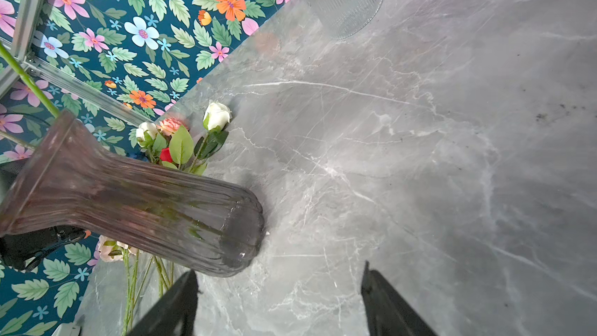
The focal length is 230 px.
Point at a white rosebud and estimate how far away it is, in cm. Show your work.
Pixel: (217, 112)
Opposite edges: (213, 128), (222, 104)
Span in pixels = sqrt((222 - 213)**2 + (128 - 104)**2) = 26 px
Real span ~ 4.6 cm
Depth = focal length * real span / span in pixels = 230 * 4.6 / 26 = 40.7 cm
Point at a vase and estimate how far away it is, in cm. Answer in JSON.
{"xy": [191, 218], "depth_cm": 23.5}
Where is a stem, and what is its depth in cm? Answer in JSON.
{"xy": [12, 138], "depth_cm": 66.0}
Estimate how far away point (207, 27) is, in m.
0.62
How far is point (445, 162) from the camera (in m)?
0.19
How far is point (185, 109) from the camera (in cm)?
69.6
